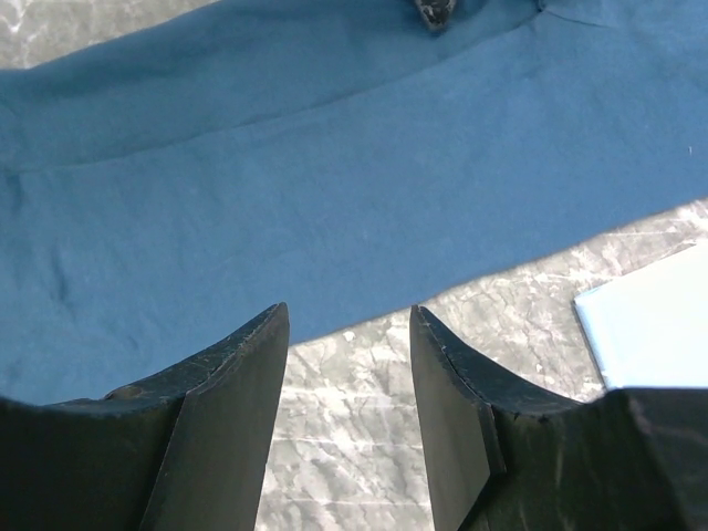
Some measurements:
Operator: What's the camera's distance to the spot at pixel (651, 35)? (in m)
Robot: 0.290 m
Operator: I'm wondering how far the spot at pixel (547, 90) is from the spot at pixel (173, 330). (in m)
Robot: 0.281 m
Operator: camera to the spot at pixel (340, 378) distance pls
(in m)
Robot: 0.264 m
Operator: Identify the one closer to the camera: the spot at pixel (173, 330) or the spot at pixel (436, 434).
Robot: the spot at pixel (436, 434)
Operator: What's the camera's distance to the spot at pixel (547, 90)? (in m)
Robot: 0.282 m
Operator: Depth estimate for the spot at pixel (283, 112), please. (in m)
Robot: 0.271 m
